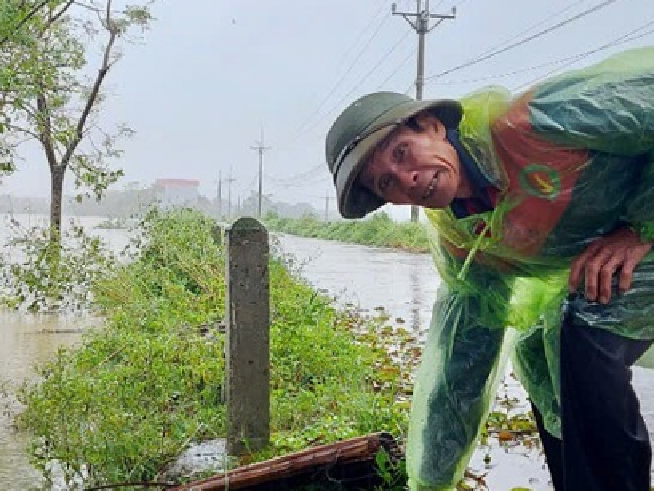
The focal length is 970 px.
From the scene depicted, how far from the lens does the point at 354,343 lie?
5.17 m

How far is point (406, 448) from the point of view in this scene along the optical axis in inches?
84.6

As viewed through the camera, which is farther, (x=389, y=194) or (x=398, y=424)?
(x=398, y=424)

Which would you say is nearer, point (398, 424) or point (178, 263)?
point (398, 424)

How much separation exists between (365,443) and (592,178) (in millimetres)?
870

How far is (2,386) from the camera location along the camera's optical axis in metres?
4.70

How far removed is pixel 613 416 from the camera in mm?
1889

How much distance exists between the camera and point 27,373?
5.21m

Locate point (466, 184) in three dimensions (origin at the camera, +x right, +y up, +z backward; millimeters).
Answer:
(259, 116, -1862)

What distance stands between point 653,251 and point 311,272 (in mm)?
8552

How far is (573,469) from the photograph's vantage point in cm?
193

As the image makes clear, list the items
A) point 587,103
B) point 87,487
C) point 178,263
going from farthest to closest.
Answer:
point 178,263 → point 87,487 → point 587,103

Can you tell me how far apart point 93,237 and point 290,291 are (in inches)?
102

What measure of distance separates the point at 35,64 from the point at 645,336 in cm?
622

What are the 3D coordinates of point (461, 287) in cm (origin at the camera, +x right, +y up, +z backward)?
(28, -9, -208)

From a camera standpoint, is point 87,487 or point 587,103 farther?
point 87,487

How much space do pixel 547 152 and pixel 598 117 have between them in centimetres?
11

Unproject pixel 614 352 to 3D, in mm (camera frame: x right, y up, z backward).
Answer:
(535, -199, -1890)

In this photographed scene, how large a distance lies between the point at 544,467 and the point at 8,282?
5.69 metres

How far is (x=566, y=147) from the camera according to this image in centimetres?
182

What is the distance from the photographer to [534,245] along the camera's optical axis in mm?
1955

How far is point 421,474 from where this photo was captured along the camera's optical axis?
201 centimetres

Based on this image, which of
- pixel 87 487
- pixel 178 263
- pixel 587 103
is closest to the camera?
pixel 587 103
